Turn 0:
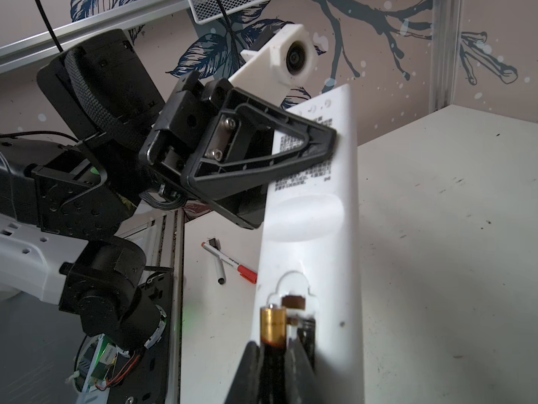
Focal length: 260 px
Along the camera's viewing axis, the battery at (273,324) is 89 mm out.
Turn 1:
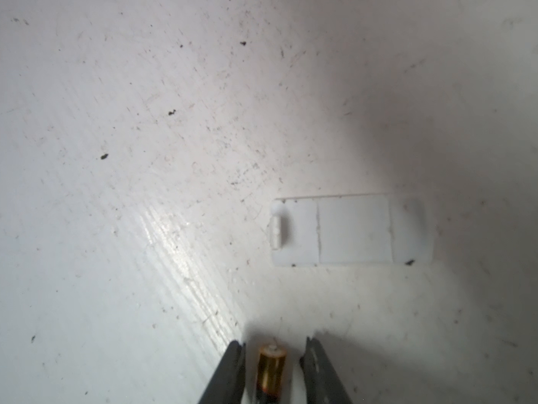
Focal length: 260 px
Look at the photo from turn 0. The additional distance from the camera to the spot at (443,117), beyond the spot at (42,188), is 381 mm.
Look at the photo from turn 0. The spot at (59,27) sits 445 mm from the camera.
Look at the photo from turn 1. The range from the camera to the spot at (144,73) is 119 mm.
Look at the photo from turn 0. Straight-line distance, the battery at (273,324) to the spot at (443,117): 685 mm.
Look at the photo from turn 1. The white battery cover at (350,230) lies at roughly 99 mm from the camera.
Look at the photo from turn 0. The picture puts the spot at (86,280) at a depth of 268 mm.
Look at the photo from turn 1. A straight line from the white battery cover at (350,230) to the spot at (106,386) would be 114 mm long.
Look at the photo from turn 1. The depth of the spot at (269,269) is 102 mm.
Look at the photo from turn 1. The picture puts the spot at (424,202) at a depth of 97 mm.
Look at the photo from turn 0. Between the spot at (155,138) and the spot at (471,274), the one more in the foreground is the spot at (155,138).
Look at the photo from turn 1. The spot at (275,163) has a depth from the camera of 106 mm.
